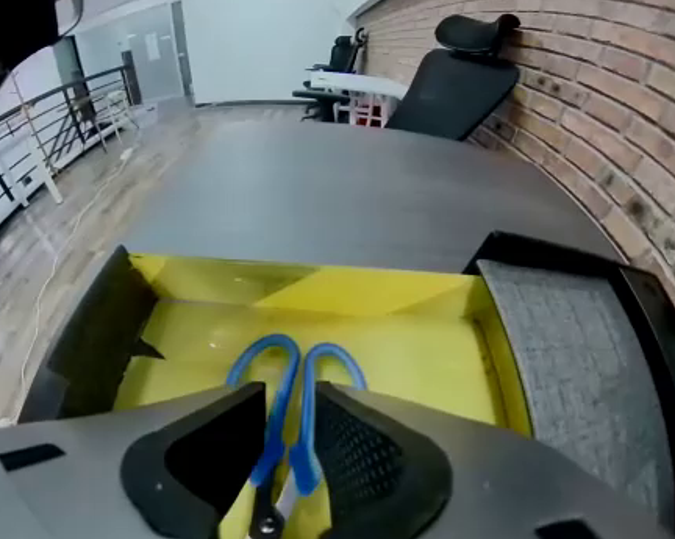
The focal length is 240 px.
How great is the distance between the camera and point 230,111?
301.6cm

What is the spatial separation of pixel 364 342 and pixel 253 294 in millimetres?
75

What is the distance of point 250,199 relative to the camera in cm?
23.4

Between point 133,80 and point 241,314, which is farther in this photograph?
point 133,80

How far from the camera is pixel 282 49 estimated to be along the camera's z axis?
2.686 meters

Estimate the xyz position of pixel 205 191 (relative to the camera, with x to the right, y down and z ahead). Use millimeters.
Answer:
(-148, -91, 235)

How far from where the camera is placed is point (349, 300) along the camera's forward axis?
145mm

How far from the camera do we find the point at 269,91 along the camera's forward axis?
3.150 m

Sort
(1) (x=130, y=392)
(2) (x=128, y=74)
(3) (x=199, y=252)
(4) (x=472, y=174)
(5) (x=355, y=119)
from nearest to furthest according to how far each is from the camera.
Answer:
(1) (x=130, y=392) < (3) (x=199, y=252) < (4) (x=472, y=174) < (5) (x=355, y=119) < (2) (x=128, y=74)

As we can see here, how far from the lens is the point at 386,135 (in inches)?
17.09

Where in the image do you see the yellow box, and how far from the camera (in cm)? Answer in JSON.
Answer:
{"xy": [414, 336], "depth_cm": 15.1}

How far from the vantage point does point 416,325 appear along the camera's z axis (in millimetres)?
156

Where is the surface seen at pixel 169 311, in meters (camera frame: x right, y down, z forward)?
(-0.112, 0.029, 0.133)

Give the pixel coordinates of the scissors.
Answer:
(277, 467)

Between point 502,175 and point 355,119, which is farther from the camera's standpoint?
point 355,119

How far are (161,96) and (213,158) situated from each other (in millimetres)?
5232

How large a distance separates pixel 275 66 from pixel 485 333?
427.5cm

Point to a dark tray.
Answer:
[586, 336]

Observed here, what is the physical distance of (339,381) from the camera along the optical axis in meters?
0.127

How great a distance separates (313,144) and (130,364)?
37.4 centimetres
